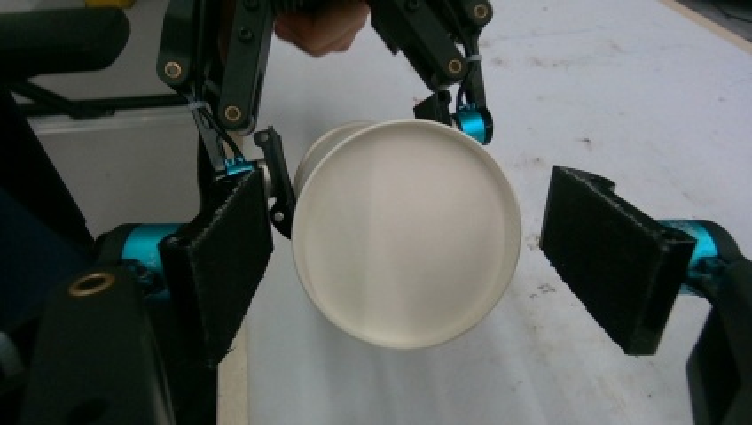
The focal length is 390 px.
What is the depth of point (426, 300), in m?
0.095
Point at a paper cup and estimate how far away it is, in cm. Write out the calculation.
Pixel: (430, 291)
Endpoints: (293, 234), (520, 234)
Size in the image = 520 − 293 = 227 px
Physical size ≈ 5.6 cm
Depth = focal length × physical size / size in the image = 390 × 5.6 / 227 = 9.6 cm
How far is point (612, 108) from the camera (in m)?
0.327
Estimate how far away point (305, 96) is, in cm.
33.1
